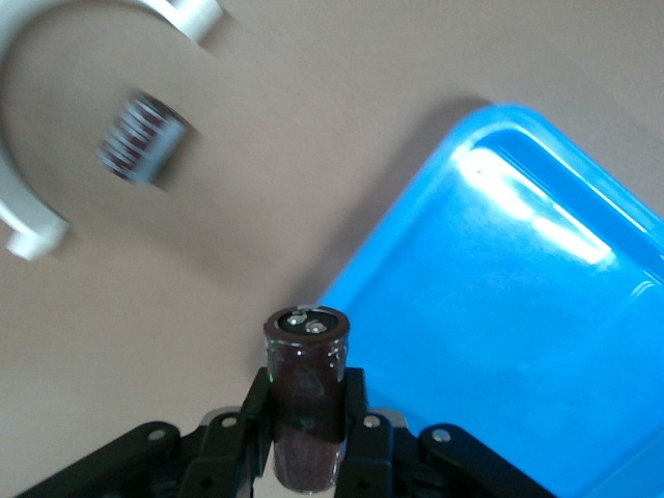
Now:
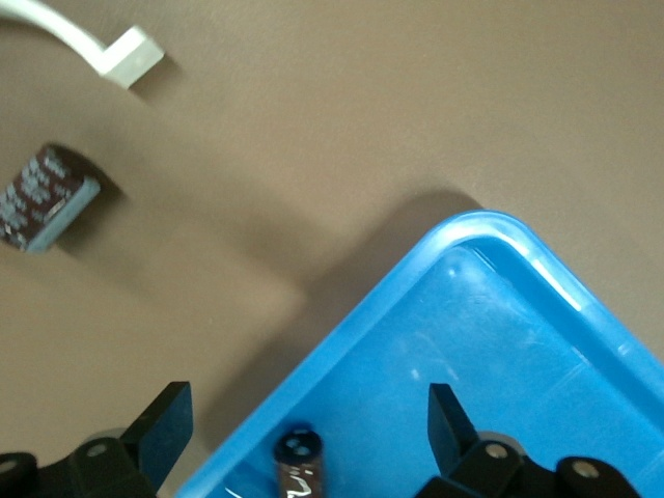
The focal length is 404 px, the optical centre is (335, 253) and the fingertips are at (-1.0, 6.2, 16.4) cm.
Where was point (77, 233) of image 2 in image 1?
[168, 167]
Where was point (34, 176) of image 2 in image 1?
[137, 121]
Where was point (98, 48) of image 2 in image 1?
[173, 7]
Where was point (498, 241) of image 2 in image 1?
[514, 132]
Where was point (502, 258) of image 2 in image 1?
[519, 149]
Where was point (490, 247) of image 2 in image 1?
[507, 140]
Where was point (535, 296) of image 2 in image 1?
[552, 180]
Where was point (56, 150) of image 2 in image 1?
[148, 99]
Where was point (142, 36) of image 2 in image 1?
out of view
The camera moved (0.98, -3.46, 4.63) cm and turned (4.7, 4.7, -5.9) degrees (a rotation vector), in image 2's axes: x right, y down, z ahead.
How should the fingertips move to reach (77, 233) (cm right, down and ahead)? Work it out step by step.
Same point in image 1: (168, 167)
Lens distortion: small
With the camera's turn undone = (168, 167) rotated by (-4.7, -4.7, 5.9) degrees = (139, 180)
Disparity in x = 139 - 77 = 62 px
Pixels from centre = 139 - 335 = -196 px
Depth = (focal length * move right - pixels from centre * move ahead) / disparity = (404 * 0.98 - (-196) * 4.63) / 62 = (395.92 - (-907.48)) / 62 = 1303.4 / 62 = 21.0 cm
Right of the camera ~ -13.6 cm
Down from the camera ~ -1.1 cm
Offset = (right, down, depth) - fingertips = (-13.6, -1.1, 21.0) - (-1.0, 6.2, 16.4) = (-12.6, -7.3, 4.6) cm
Between the fingers? no
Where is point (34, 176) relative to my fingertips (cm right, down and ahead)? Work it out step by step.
Same point in image 1: (137, 121)
Lens distortion: small
With the camera's turn undone = (137, 121) rotated by (-4.7, -4.7, 5.9) degrees = (113, 130)
Disparity in x = 113 - 34 = 79 px
Pixels from centre = 113 - 335 = -222 px
Depth = (focal length * move right - pixels from centre * move ahead) / disparity = (404 * 0.98 - (-222) * 4.63) / 79 = (395.92 - (-1027.86)) / 79 = 1423.78 / 79 = 18.0 cm
Right of the camera ~ -13.6 cm
Down from the camera ~ -3.5 cm
Offset = (right, down, depth) - fingertips = (-13.6, -3.5, 18.0) - (-1.0, 6.2, 16.4) = (-12.6, -9.7, 1.6) cm
Between the fingers? no
